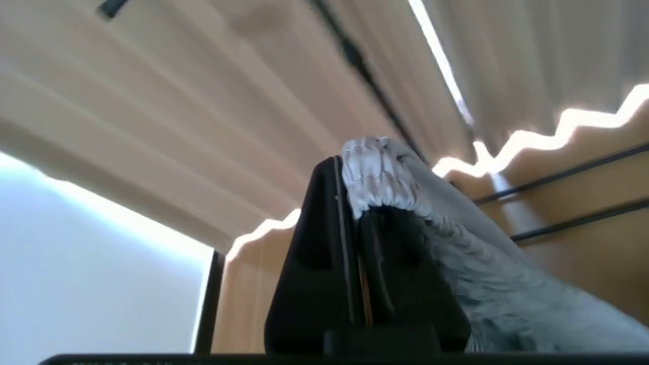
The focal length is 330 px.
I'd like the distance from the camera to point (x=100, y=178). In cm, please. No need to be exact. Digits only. 133
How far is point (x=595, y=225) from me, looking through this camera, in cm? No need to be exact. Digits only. 97
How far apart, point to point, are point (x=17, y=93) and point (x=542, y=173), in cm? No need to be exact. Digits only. 167
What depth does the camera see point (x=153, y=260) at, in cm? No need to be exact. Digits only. 153
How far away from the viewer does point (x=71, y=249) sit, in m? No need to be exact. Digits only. 1.27
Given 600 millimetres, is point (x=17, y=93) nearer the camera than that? No
